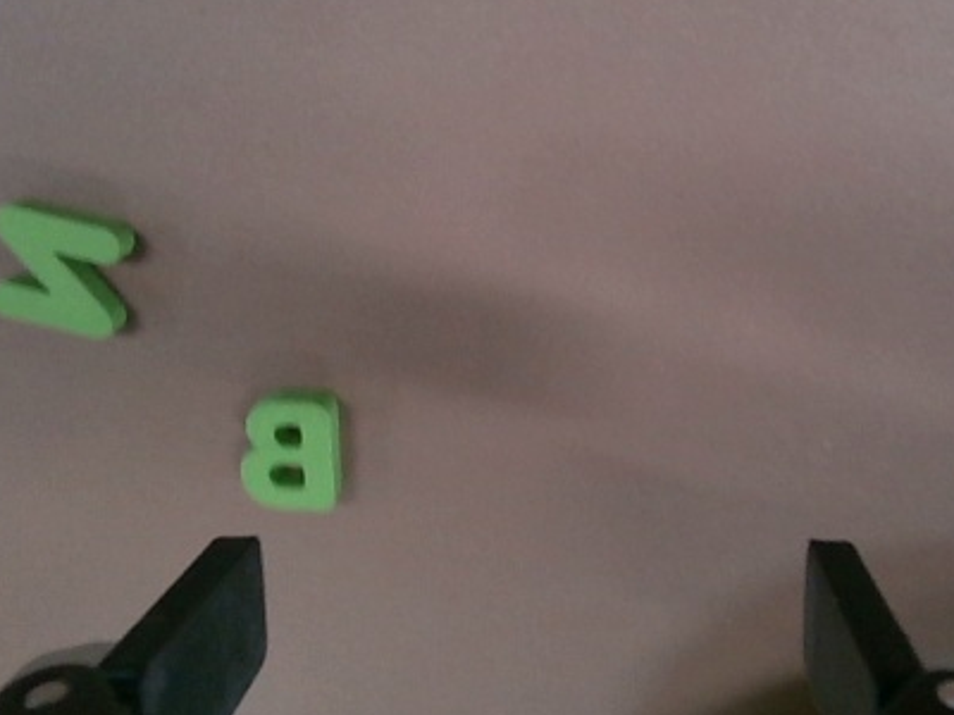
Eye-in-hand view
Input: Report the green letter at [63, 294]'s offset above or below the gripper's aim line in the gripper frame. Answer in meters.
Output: up: 0.044m
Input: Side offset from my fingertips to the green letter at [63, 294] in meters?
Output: left: 0.121m
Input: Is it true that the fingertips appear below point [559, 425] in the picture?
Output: yes
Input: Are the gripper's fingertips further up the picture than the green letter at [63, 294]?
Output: no
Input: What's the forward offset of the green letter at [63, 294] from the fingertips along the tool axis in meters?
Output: 0.067m
